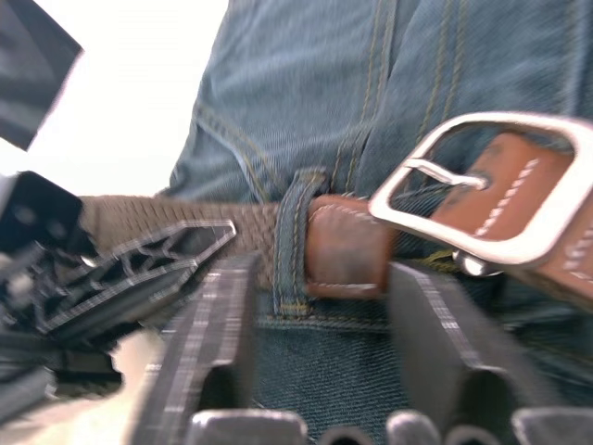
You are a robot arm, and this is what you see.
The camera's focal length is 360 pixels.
For my depth test, please say which of the surface at 284,43 and the surface at 18,24 is the farther object. the surface at 18,24
For my depth test, please say which of the surface at 349,193 and the surface at 230,51 is the farther object. the surface at 230,51
For my depth test, please say which of the surface at 432,93 and the surface at 575,430 is the farther object. the surface at 432,93
